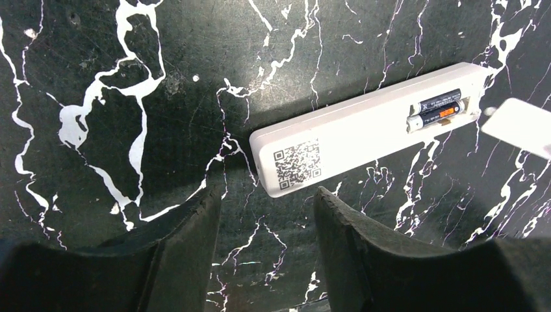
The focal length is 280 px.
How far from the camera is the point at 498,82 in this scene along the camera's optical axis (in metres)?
0.202

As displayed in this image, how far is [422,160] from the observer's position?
0.714ft

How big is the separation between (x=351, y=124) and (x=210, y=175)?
0.082 meters

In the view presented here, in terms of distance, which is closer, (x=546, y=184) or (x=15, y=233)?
(x=15, y=233)

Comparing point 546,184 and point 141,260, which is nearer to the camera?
point 141,260

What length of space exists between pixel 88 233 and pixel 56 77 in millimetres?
85

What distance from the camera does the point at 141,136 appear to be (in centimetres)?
13.6

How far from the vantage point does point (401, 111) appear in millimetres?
156

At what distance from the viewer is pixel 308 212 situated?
20.3 centimetres

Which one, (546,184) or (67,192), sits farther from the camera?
(546,184)

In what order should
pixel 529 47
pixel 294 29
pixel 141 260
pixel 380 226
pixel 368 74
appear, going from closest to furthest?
pixel 141 260
pixel 380 226
pixel 294 29
pixel 368 74
pixel 529 47

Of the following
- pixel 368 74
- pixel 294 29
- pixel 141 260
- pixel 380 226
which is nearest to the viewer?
pixel 141 260

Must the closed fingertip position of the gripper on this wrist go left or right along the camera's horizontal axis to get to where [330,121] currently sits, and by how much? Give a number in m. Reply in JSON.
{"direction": "right", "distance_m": 0.033}

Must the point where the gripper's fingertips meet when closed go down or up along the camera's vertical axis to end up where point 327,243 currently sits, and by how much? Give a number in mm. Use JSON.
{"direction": "down", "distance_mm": 18}

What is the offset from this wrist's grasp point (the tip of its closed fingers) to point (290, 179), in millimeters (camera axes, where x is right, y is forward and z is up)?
(13, 3, 7)

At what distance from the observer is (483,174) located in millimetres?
257

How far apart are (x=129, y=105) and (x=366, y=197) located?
0.570ft

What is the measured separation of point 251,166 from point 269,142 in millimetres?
32

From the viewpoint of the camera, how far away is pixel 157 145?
0.140 metres

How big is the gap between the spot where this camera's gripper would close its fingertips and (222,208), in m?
0.039

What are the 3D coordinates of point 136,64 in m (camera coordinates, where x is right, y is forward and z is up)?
(-0.057, 0.119, 0.041)

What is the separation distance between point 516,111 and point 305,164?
0.120 meters

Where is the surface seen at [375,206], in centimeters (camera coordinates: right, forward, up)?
(8.5, 22.7, -3.9)

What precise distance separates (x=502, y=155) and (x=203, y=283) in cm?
28.1

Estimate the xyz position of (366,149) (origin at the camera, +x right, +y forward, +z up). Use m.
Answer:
(0.055, 0.161, 0.005)

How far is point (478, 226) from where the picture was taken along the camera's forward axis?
0.308m

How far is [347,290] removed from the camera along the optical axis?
8.7cm
